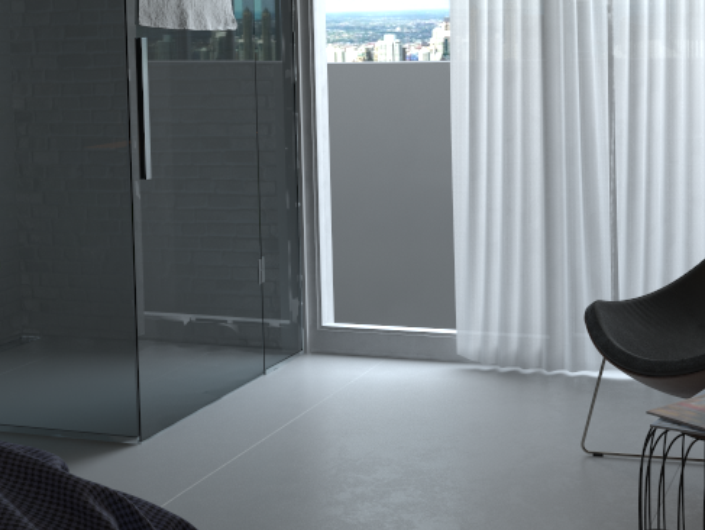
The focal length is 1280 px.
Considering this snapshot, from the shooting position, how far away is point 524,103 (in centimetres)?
463

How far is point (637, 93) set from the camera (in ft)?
14.6

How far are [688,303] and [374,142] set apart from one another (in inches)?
62.9

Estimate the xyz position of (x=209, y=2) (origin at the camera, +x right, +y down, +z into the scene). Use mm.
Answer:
(-493, -901, 4373)

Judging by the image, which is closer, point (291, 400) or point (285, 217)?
point (291, 400)

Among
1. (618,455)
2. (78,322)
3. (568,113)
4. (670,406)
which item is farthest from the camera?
(568,113)

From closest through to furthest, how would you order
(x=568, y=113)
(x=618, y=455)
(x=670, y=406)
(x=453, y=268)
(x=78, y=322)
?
(x=670, y=406)
(x=618, y=455)
(x=78, y=322)
(x=568, y=113)
(x=453, y=268)

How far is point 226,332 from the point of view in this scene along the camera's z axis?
464 cm

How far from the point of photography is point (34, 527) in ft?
6.24

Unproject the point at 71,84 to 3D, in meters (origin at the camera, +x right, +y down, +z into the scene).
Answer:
(-0.88, -0.57, 4.06)

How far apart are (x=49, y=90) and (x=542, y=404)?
1.92 m

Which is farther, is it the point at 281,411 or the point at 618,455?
the point at 281,411

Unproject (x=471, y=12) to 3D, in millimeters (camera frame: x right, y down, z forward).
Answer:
(432, -922, 4600)

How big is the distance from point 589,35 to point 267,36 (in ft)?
3.98

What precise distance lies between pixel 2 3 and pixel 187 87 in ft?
2.10

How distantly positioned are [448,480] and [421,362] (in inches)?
52.1

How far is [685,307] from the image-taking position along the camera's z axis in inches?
153

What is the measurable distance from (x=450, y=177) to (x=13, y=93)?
167 centimetres

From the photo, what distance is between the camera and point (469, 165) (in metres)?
4.72

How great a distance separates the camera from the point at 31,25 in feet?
13.4

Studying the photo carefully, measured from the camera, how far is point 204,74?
440 centimetres

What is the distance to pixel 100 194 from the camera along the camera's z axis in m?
4.08

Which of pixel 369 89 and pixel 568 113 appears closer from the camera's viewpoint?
pixel 568 113
